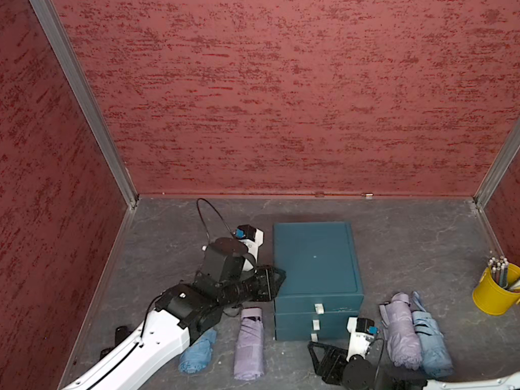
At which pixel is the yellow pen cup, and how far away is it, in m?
(490, 298), 0.927 m
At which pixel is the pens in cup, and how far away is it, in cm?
(499, 265), 85.7 cm
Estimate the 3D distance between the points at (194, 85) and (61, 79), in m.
0.320
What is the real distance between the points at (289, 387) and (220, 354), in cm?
18.4
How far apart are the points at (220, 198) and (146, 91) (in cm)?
40.4
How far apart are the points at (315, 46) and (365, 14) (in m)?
0.129
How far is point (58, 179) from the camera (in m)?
0.883
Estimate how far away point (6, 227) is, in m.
0.720
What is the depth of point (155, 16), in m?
0.827
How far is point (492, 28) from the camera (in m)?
0.850
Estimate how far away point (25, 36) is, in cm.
77.4
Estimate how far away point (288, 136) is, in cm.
108.1
